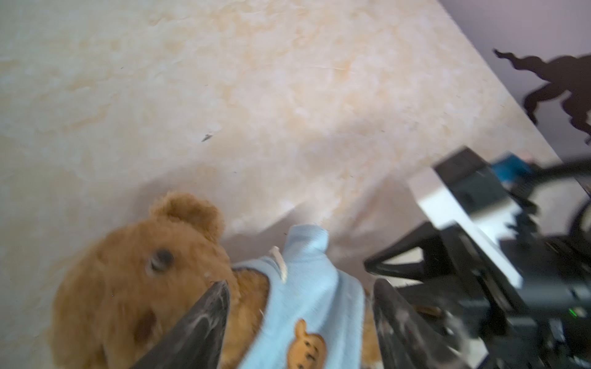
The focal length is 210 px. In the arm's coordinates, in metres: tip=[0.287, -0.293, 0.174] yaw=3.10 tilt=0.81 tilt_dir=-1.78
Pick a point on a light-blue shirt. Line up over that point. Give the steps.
Light-blue shirt: at (317, 295)
Going straight down, the gripper lands at: (277, 273)
Error right in the image: about 0.036 m
Error up in the image: about -0.018 m
Image right, in the arm's axes = (cos(yaw), sin(yaw)) = (cos(3.10), sin(3.10)) = (-0.999, 0.042)
Image up, in the arm's axes = (-sin(yaw), cos(yaw)) = (-0.042, -0.999)
Move = error right * image right + error up * image up = 0.036 * (-0.999, 0.042) + (-0.018) * (-0.042, -0.999) = (-0.035, 0.019) m
Goal = tip + move = (0.287, -0.293) + (-0.035, 0.019) = (0.252, -0.274) m
Distance to move = sqrt((-0.035)^2 + 0.019^2) = 0.040 m
Lined up already (within 0.02 m)? 0.040 >= 0.02, so no
